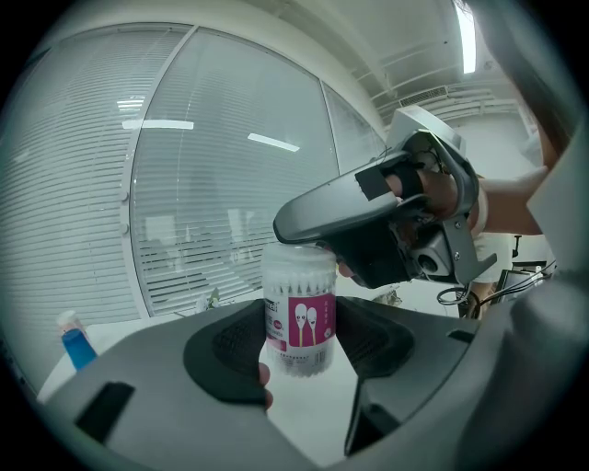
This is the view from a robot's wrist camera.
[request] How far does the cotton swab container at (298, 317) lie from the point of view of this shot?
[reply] About 0.071 m from the camera.
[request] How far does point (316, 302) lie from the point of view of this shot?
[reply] About 0.073 m from the camera.
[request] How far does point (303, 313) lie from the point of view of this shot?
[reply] About 0.072 m from the camera.
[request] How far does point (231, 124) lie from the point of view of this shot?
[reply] About 0.452 m from the camera.
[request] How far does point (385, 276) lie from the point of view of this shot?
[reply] About 0.111 m from the camera.
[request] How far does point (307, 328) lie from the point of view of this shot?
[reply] About 0.071 m from the camera.
